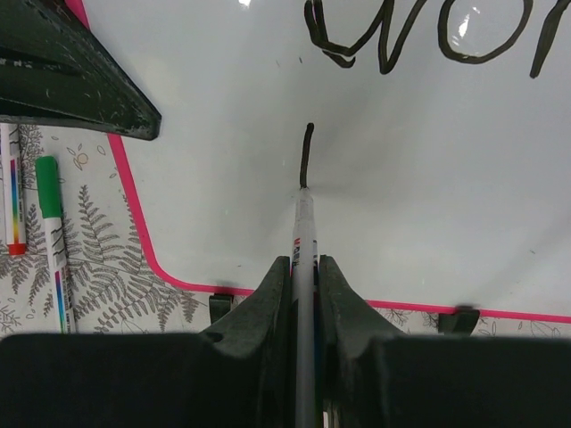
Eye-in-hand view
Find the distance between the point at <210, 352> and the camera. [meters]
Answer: The depth is 0.041 m.
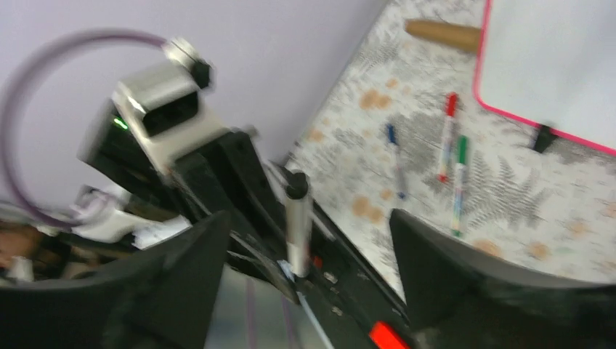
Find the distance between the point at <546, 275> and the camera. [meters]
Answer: The depth is 0.076 m.
